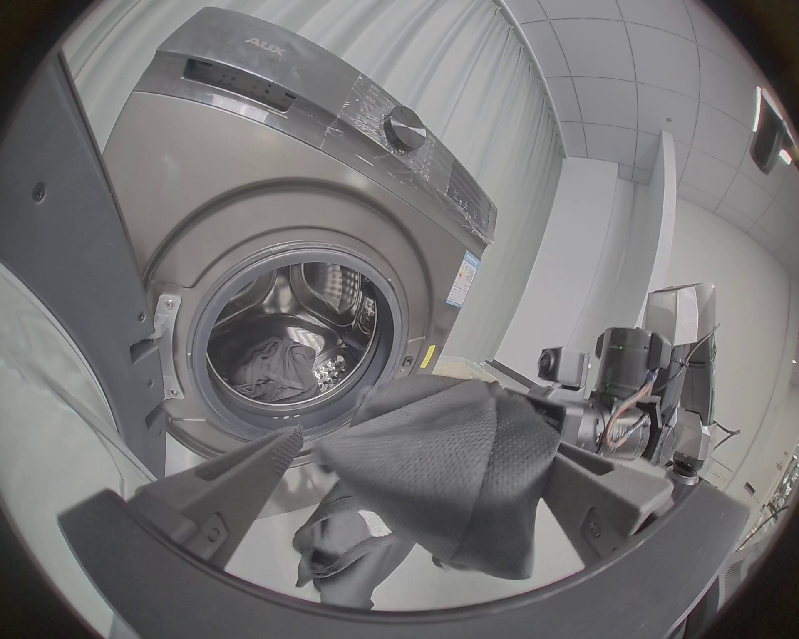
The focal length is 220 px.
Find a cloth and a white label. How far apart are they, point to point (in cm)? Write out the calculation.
Cloth: at (276, 371), depth ≈ 42.3 cm
White label: at (470, 265), depth ≈ 43.8 cm
Gap in the image plane ≈ 47.6 cm
Depth gap = 43.8 − 42.3 = 1.5 cm
Straight-line distance = √(gap in the image plane² + depth gap²) = √(47.6² + 1.5²) = 47.6 cm
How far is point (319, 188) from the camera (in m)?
0.213
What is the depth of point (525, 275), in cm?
213.9
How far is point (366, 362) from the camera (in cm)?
45.2
